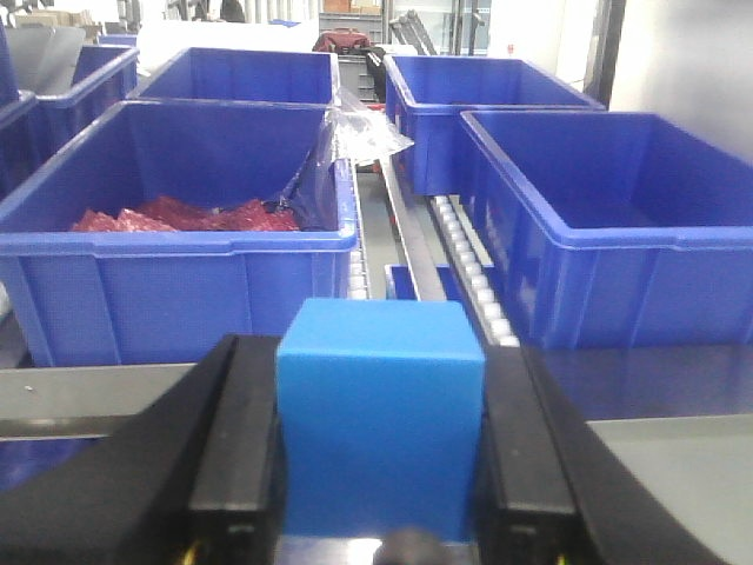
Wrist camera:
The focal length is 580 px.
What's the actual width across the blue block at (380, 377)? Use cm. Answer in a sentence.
Edge to edge, the blue block at (380, 377) spans 3.2 centimeters.

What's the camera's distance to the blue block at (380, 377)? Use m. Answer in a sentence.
Seen from the camera, the blue block at (380, 377) lies at a depth of 0.091 meters.

